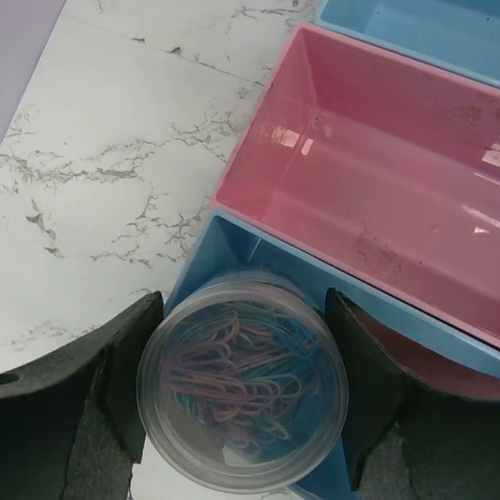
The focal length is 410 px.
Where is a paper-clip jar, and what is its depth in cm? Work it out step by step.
Position in the image: (243, 395)
Edges: (179, 304), (306, 474)
Size in pixels = sqrt((306 - 179)^2 + (474 - 304)^2) = 212 px
Actual size: about 5.8 cm
Depth = focal length * actual size / size in pixels = 410 * 5.8 / 212 = 11.2 cm
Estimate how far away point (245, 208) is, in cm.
18.0
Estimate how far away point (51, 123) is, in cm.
25.6
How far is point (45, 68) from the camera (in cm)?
26.0
